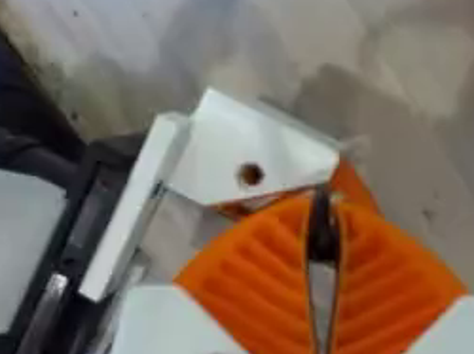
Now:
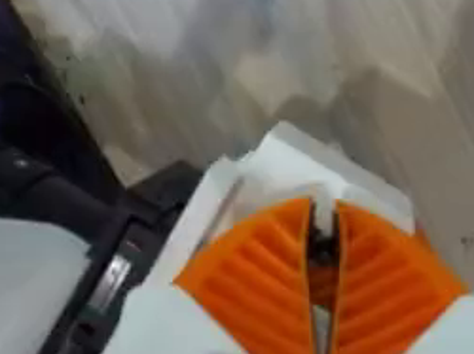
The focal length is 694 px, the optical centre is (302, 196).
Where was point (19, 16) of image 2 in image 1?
[15, 46]
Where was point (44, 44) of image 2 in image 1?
[38, 69]
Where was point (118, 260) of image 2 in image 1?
[91, 199]
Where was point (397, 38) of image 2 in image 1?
[346, 35]
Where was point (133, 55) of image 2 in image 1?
[116, 73]
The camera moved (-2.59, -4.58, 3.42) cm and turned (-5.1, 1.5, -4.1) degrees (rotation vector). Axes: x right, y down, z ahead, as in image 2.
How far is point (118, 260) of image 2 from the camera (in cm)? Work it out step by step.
In image 1: (91, 199)
Lens distortion: small
With the camera's turn undone = (91, 199) rotated by (5.1, -1.5, 4.1) degrees = (73, 121)
Parallax in y = 121 − 260 = -139 px
Pixels from centre = 121 − 196 = -75 px
Depth = (focal length × move down − pixels from centre × move ahead) ÷ parallax = (694 × (-4.58) − (-75) × 3.42) ÷ (-139) = (-3178.52 − (-256.5)) ÷ (-139) = -2922.02 ÷ (-139) = 21.0 cm
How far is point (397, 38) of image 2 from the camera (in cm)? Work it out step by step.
In image 1: (346, 35)
Lens distortion: small
With the camera's turn undone = (346, 35) rotated by (5.1, -1.5, 4.1) degrees = (343, -28)
Parallax in y = -28 − 38 = -66 px
Pixels from centre = -28 − 196 = -224 px
Depth = (focal length × move down − pixels from centre × move ahead) ÷ parallax = (694 × (-4.58) − (-224) × 3.42) ÷ (-66) = (-3178.52 − (-766.08)) ÷ (-66) = -2412.44 ÷ (-66) = 36.6 cm
